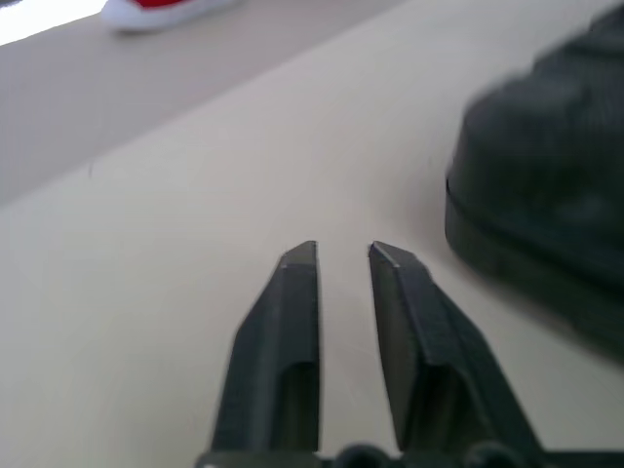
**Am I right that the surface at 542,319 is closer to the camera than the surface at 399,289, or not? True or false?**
False

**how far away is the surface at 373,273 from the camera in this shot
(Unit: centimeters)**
About 8.8 cm

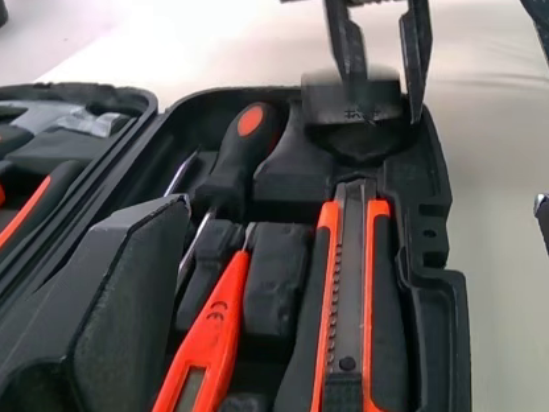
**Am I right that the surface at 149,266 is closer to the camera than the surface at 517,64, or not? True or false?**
True

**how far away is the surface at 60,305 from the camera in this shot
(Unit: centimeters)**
About 6.7 cm

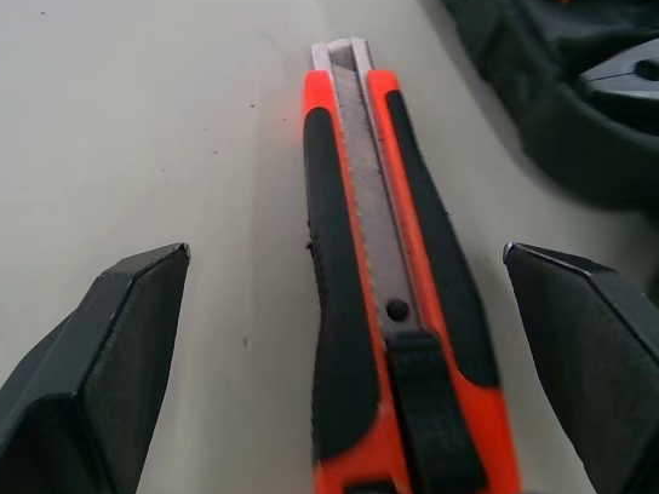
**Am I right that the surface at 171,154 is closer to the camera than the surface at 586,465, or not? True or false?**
False

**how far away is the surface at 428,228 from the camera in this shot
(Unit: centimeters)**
About 10.2 cm

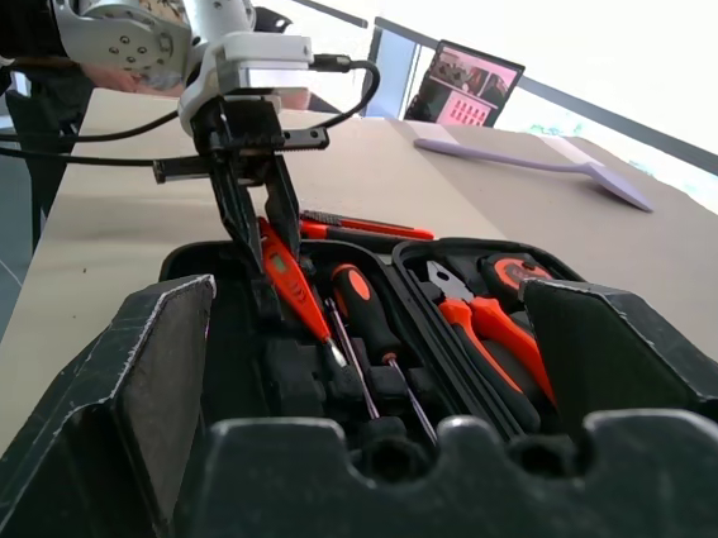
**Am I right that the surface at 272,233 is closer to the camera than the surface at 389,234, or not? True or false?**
True

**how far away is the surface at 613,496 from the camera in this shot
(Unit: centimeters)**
About 4.4 cm

